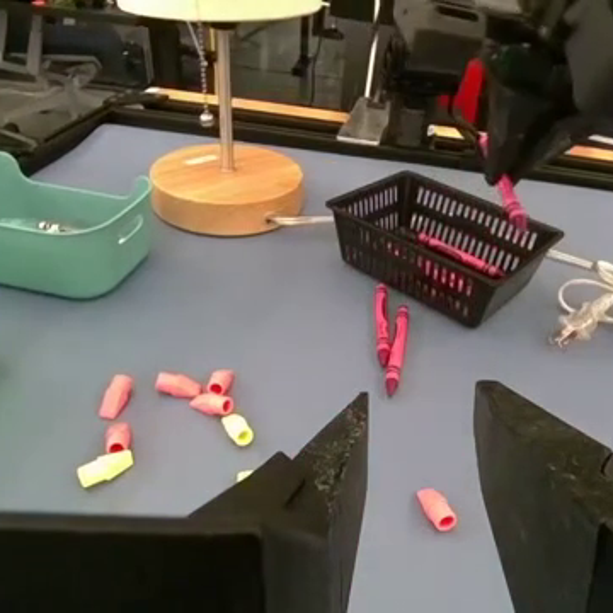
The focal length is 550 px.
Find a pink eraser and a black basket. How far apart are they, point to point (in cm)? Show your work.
Pink eraser: at (433, 503), depth ≈ 27.2 cm
Black basket: at (407, 205), depth ≈ 48.8 cm
Offset in the image plane ≈ 18.9 cm
Depth offset = 48.8 − 27.2 = 21.6 cm
Total distance = √(offset in the image plane² + depth offset²) = √(18.9² + 21.6²) = 28.7 cm
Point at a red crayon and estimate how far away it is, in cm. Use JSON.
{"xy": [395, 363], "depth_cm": 35.3}
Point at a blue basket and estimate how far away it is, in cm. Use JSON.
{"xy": [58, 239], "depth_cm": 34.5}
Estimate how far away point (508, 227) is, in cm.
44.6
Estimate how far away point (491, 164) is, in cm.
34.1
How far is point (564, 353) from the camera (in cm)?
39.0
